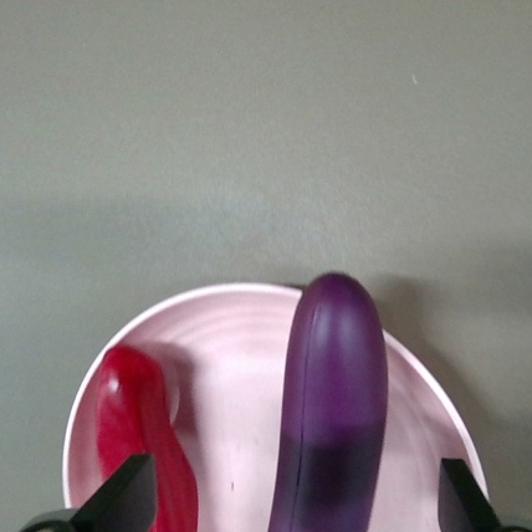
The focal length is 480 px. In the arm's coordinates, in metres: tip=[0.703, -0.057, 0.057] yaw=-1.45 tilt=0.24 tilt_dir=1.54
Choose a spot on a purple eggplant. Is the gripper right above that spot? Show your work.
Purple eggplant: pixel (326, 435)
Going straight down, the gripper lands at: (298, 485)
Error right in the picture ~ 0.011 m
Error up in the picture ~ 0.020 m
Picture right, in the arm's axes = (cos(yaw), sin(yaw)) = (cos(-1.45), sin(-1.45)) = (0.121, -0.993)
Picture up, in the arm's axes = (-sin(yaw), cos(yaw)) = (0.993, 0.121)
Move = error right * picture right + error up * picture up = 0.011 * (0.121, -0.993) + 0.020 * (0.993, 0.121) = (0.021, -0.009) m
New position = tip + move = (0.703, -0.057) + (0.021, -0.009) = (0.724, -0.066) m
Distance to move = sqrt(0.021**2 + (-0.009)**2) = 0.023 m
Lined up (within 0.02 m)? 0.023 >= 0.02, so no
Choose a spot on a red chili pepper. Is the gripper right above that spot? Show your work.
Red chili pepper: pixel (179, 510)
Going straight down, the gripper lands at: (298, 485)
Error right in the picture ~ -0.068 m
Error up in the picture ~ -0.033 m
Picture right, in the arm's axes = (cos(yaw), sin(yaw)) = (cos(-1.45), sin(-1.45)) = (0.121, -0.993)
Picture up, in the arm's axes = (-sin(yaw), cos(yaw)) = (0.993, 0.121)
Move = error right * picture right + error up * picture up = -0.068 * (0.121, -0.993) + (-0.033) * (0.993, 0.121) = (-0.041, 0.064) m
New position = tip + move = (0.703, -0.057) + (-0.041, 0.064) = (0.662, 0.007) m
Distance to move = sqrt((-0.041)**2 + 0.064**2) = 0.076 m
Lined up (within 0.02 m)? 0.076 >= 0.02, so no
